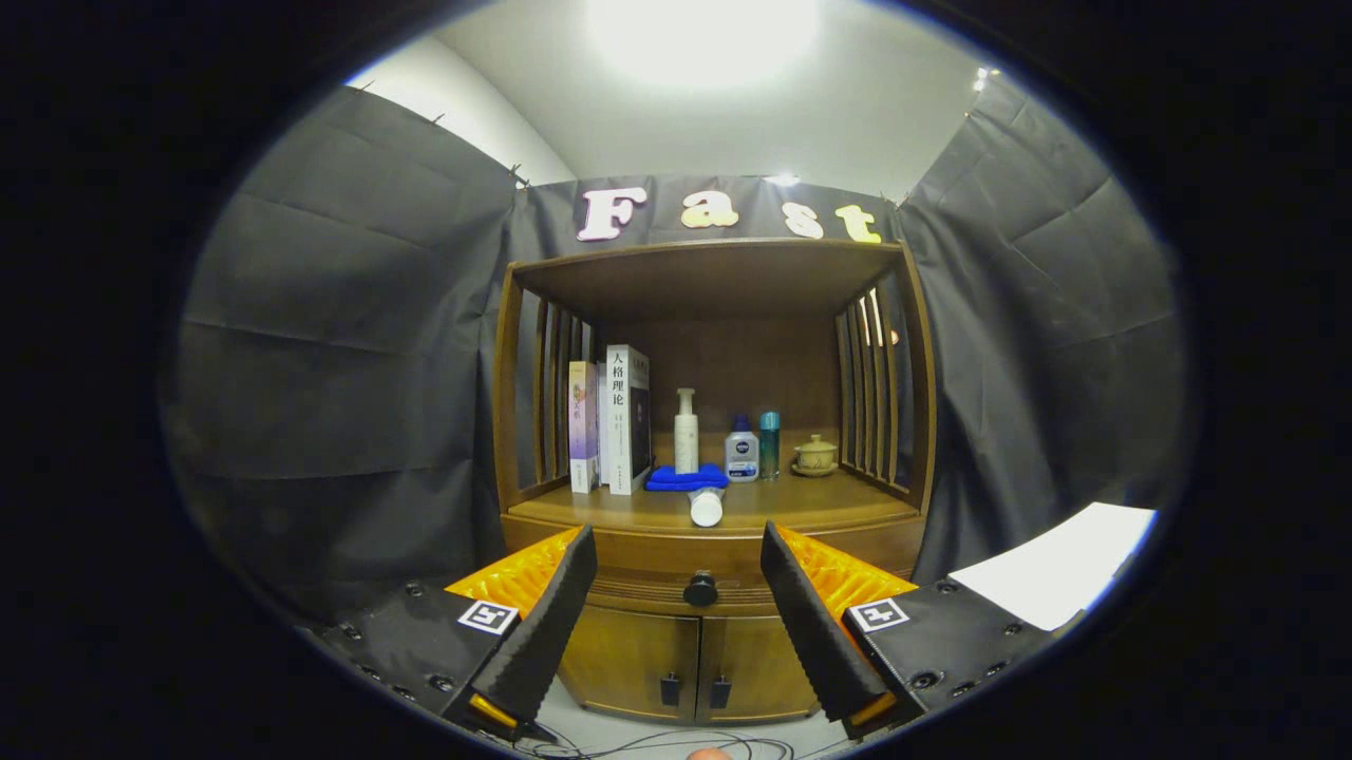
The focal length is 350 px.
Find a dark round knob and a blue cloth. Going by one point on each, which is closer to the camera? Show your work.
Dark round knob: pixel (701, 594), depth ≈ 31.6 cm
Blue cloth: pixel (663, 481), depth ≈ 54.5 cm
Comparison: 31.6 < 54.5
Closer to the camera: dark round knob
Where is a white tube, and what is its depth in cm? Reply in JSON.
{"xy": [706, 499], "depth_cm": 37.1}
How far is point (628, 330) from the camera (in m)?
0.756
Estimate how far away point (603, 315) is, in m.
0.671
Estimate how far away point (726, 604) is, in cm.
33.1
